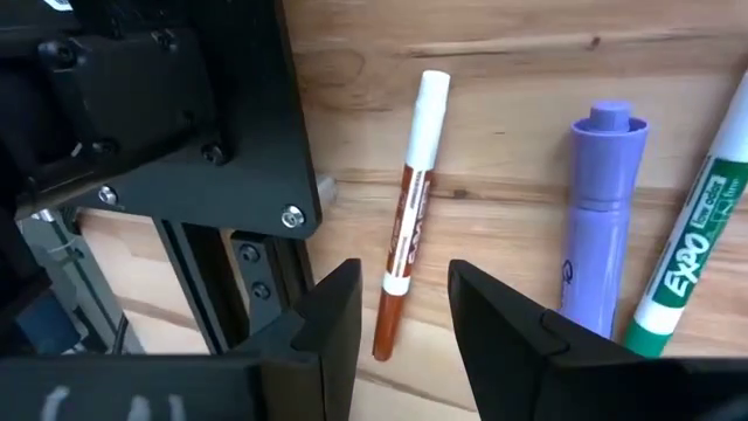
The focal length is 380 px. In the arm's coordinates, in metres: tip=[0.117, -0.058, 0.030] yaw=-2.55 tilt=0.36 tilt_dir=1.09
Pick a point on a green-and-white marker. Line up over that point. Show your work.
Green-and-white marker: at (718, 187)
Spot straight below the gripper: (438, 211)
Offset right in the picture ~ 0.075 m
Offset up in the picture ~ 0.027 m
Picture right, in the arm's axes = (cos(yaw), sin(yaw)) = (cos(-2.55), sin(-2.55)) = (-0.830, -0.558)
Picture up, in the arm's axes = (-sin(yaw), cos(yaw)) = (0.558, -0.830)
Move = offset right * picture right + offset up * picture up = 0.075 * (-0.830, -0.558) + 0.027 * (0.558, -0.830) = (-0.047, -0.064) m
Target = tip + move = (0.117, -0.058) + (-0.047, -0.064) = (0.070, -0.122) m
Length of the move = sqrt((-0.047)**2 + (-0.064)**2) = 0.079 m
Lined up before moving (within 0.02 m)? 0.079 >= 0.02, so no
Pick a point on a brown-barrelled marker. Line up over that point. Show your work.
Brown-barrelled marker: at (435, 80)
Spot straight below the gripper: (438, 211)
Offset right in the picture ~ -0.003 m
Offset up in the picture ~ 0.049 m
Picture right, in the arm's axes = (cos(yaw), sin(yaw)) = (cos(-2.55), sin(-2.55)) = (-0.830, -0.558)
Picture up, in the arm's axes = (-sin(yaw), cos(yaw)) = (0.558, -0.830)
Move = offset right * picture right + offset up * picture up = -0.003 * (-0.830, -0.558) + 0.049 * (0.558, -0.830) = (0.030, -0.039) m
Target = tip + move = (0.117, -0.058) + (0.030, -0.039) = (0.147, -0.097) m
Length of the move = sqrt(0.030**2 + (-0.039)**2) = 0.049 m
Lined up before moving (within 0.02 m)? 0.049 >= 0.02, so no
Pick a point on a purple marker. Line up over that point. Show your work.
Purple marker: at (609, 133)
Spot straight below the gripper: (438, 211)
Offset right in the picture ~ 0.045 m
Offset up in the picture ~ 0.041 m
Picture right, in the arm's axes = (cos(yaw), sin(yaw)) = (cos(-2.55), sin(-2.55)) = (-0.830, -0.558)
Picture up, in the arm's axes = (-sin(yaw), cos(yaw)) = (0.558, -0.830)
Move = offset right * picture right + offset up * picture up = 0.045 * (-0.830, -0.558) + 0.041 * (0.558, -0.830) = (-0.014, -0.059) m
Target = tip + move = (0.117, -0.058) + (-0.014, -0.059) = (0.103, -0.117) m
Length of the move = sqrt((-0.014)**2 + (-0.059)**2) = 0.061 m
Lined up before moving (within 0.02 m)? 0.061 >= 0.02, so no
